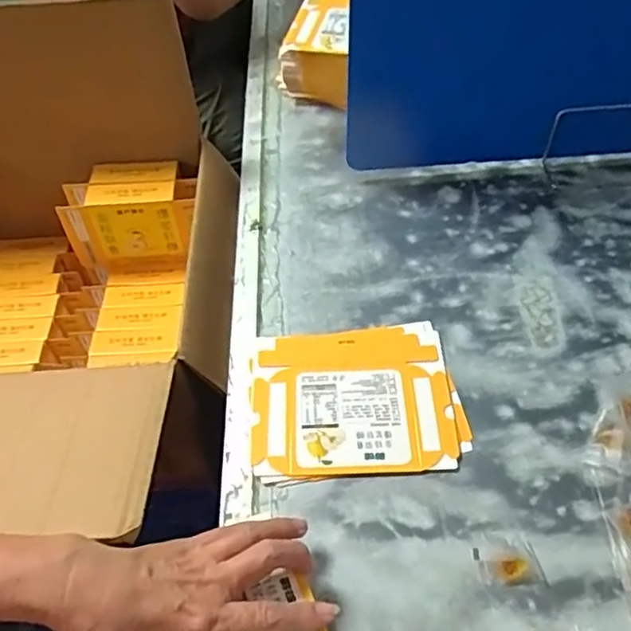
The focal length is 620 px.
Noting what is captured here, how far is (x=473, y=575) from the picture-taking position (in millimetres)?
447

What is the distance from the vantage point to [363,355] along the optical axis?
567 mm

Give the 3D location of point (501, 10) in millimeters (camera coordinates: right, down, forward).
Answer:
(176, -288, 583)

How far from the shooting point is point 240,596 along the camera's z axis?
394 millimetres

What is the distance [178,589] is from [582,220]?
1.803 feet

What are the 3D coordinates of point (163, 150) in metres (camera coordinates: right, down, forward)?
(-0.204, -0.222, 0.833)

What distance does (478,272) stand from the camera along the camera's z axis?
633mm

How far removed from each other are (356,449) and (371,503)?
4.5 centimetres

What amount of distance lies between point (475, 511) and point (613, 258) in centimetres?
32.2

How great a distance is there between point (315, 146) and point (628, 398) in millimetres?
471

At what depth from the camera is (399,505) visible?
1.586 ft

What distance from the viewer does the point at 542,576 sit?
1.447 feet

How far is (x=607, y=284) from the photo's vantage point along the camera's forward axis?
613 millimetres

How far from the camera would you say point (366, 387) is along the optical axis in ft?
1.786

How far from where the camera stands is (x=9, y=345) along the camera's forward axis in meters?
0.763

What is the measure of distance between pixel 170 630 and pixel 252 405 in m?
0.212

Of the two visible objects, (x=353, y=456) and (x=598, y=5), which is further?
(x=598, y=5)

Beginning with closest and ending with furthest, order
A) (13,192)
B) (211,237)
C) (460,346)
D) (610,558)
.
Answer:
(610,558), (460,346), (211,237), (13,192)

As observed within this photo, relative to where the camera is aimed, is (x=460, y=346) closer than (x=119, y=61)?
Yes

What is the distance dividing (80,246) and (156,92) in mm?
218

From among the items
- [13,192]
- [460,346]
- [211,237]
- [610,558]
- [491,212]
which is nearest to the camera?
[610,558]

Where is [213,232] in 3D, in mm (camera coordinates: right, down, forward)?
(-130, -106, 788)

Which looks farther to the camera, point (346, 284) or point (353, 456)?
point (346, 284)
